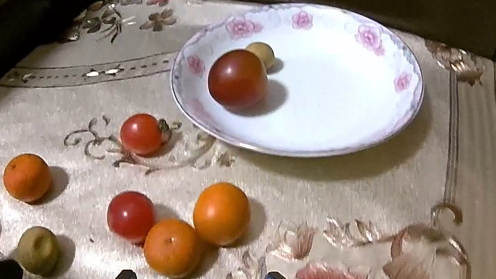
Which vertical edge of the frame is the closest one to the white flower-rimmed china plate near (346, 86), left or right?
right
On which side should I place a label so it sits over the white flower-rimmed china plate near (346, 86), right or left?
right
